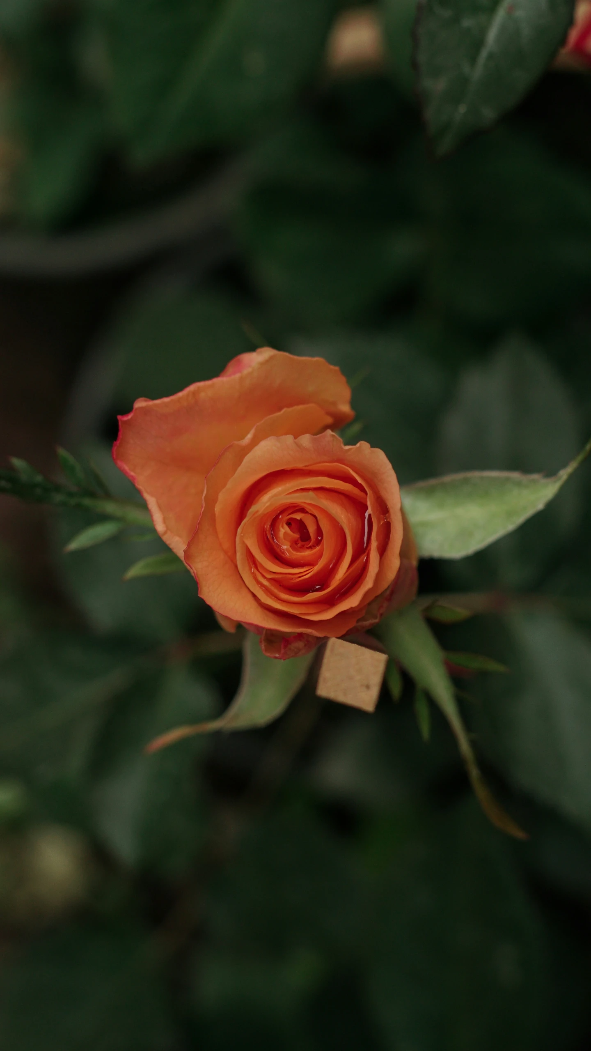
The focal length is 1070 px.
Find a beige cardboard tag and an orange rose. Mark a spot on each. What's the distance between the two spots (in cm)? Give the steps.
Beige cardboard tag: at (352, 674), depth ≈ 22.4 cm
Orange rose: at (273, 500), depth ≈ 21.3 cm
Gap across the image ≈ 3.9 cm
Depth gap = 22.4 - 21.3 = 1.1 cm
Straight-line distance = sqrt(gap across the image^2 + depth gap^2) = sqrt(3.9^2 + 1.1^2) = 4.1 cm
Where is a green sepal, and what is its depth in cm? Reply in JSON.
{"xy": [252, 695], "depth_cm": 23.9}
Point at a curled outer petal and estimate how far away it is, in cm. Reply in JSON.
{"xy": [214, 425], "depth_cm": 22.3}
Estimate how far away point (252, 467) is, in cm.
21.2
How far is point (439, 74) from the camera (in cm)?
26.6
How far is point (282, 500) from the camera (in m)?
0.21
